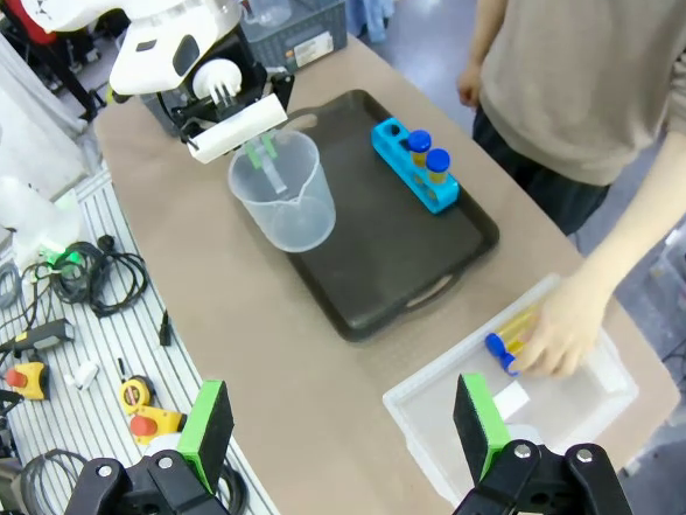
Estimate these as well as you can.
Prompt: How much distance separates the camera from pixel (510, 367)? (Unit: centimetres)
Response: roughly 49.1 cm

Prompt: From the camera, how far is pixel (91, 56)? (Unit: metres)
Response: roughly 2.356 m

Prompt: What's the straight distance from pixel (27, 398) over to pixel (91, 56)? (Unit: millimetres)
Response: roughly 2569 mm

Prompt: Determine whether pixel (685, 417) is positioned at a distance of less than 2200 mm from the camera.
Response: yep

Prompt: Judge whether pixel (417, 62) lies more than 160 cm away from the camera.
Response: yep

